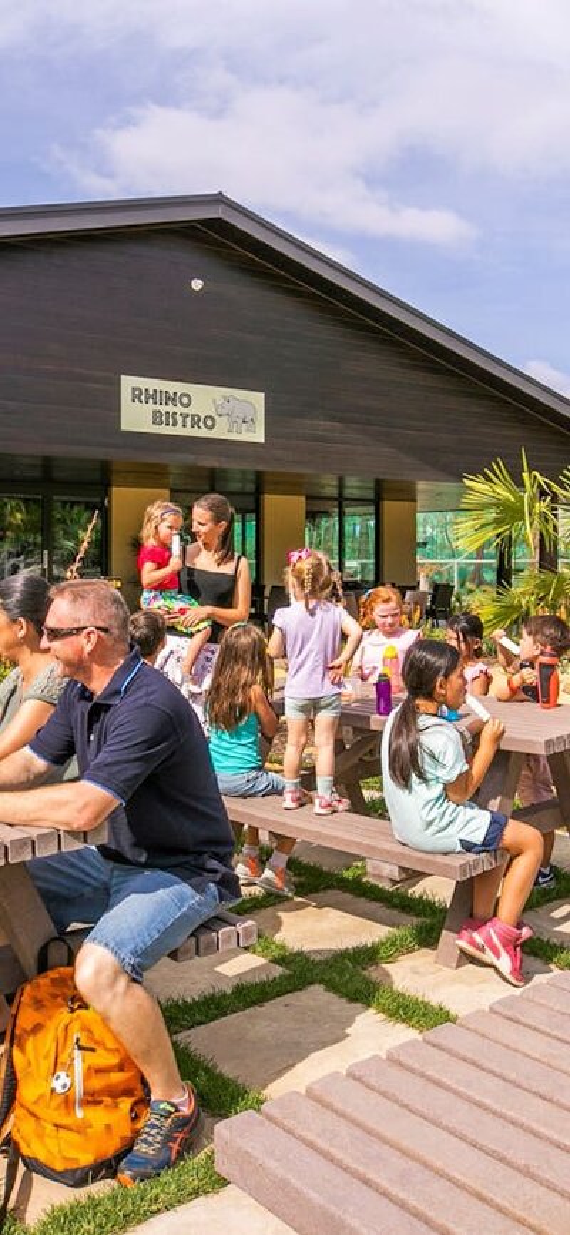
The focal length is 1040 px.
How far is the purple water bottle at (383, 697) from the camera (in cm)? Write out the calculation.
Opposite edges: (383, 672), (384, 716)
Real span ≈ 21.8 cm
Apparent span = sqrt((384 - 383)^2 + (716 - 672)^2) = 44 px
Distance = focal length * real span / apparent span = 1040 * 21.8 / 44 = 515.3 cm
